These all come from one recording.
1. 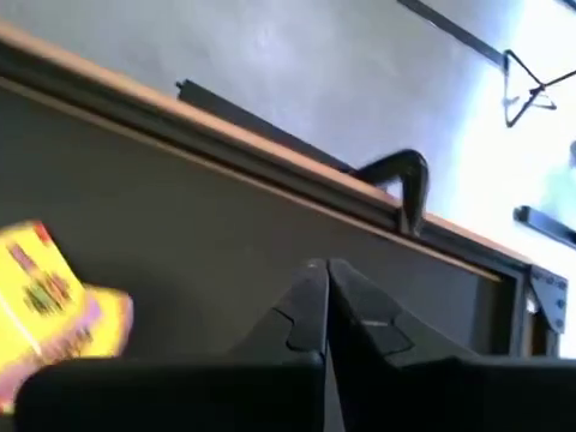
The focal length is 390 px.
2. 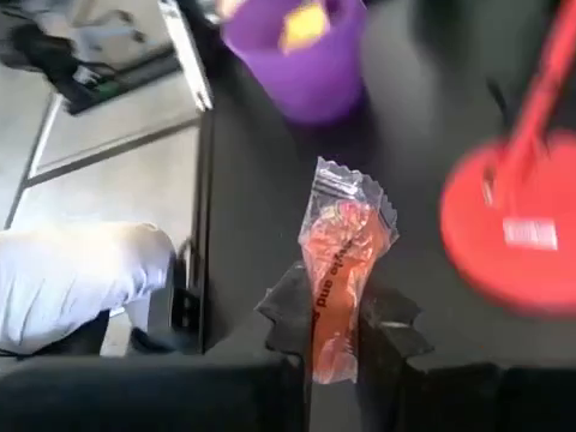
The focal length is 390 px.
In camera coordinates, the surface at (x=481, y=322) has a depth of 295 mm.
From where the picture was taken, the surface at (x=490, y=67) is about 413 mm away.
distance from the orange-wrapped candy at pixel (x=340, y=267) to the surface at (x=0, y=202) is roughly 2858 mm
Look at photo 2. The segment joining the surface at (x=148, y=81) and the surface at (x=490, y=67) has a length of 522 mm.
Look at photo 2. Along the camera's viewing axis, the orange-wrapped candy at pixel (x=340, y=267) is 91 mm out.
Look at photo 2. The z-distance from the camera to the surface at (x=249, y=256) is 406 mm.
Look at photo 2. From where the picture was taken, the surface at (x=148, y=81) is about 658 mm away.
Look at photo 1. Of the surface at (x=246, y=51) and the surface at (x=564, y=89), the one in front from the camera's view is the surface at (x=246, y=51).
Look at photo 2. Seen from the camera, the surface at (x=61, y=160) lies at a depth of 2320 mm.
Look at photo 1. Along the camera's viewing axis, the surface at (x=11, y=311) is 222 mm out.
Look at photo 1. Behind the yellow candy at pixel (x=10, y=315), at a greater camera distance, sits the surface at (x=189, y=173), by 71 mm.
